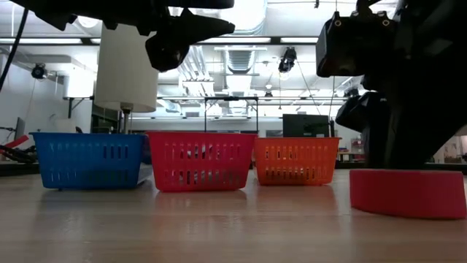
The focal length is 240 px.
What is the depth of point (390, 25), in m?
0.183
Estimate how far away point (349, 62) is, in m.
0.210
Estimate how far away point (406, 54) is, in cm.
17.9
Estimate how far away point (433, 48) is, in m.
0.179
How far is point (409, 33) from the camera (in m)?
0.183
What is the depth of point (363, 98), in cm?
23.6
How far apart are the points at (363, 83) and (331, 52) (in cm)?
6.3
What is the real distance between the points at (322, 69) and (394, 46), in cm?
5.8
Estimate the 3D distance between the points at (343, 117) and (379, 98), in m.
0.047
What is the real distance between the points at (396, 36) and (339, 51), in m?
0.042
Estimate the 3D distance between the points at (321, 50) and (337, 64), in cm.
2.0
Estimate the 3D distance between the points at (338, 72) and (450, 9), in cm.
10.9
